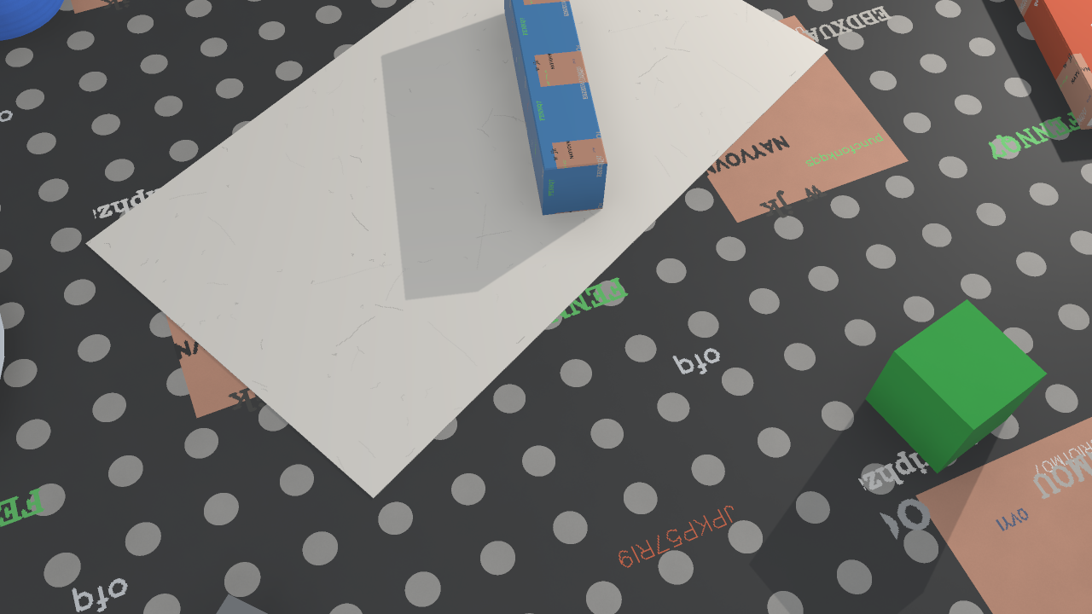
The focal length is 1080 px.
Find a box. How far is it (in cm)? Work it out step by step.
Pixel: (557, 106)
Edges: (523, 109), (591, 97)
Span in pixels = sqrt((591 - 523)^2 + (109 - 97)^2) = 69 px
True span ≈ 4.3 cm
Distance = focal length * true span / span in pixels = 1080 * 4.3 / 69 = 67.3 cm
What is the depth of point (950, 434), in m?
0.560
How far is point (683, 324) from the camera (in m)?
0.635
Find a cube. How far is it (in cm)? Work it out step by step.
Pixel: (953, 385)
Edges: (899, 434), (1003, 333)
Span in pixels = sqrt((1003 - 899)^2 + (434 - 333)^2) = 145 px
True span ≈ 7.7 cm
Distance = focal length * true span / span in pixels = 1080 * 7.7 / 145 = 57.4 cm
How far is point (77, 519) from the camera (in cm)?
56.5
